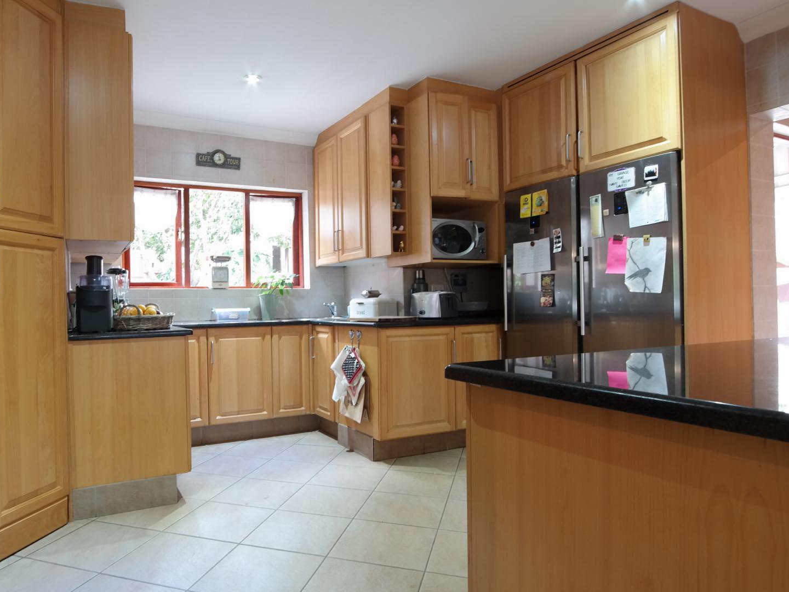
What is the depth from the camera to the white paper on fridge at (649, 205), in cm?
255.5
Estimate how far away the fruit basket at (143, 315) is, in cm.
250.6
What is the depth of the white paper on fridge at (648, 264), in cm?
255.9
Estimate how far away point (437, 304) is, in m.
3.350
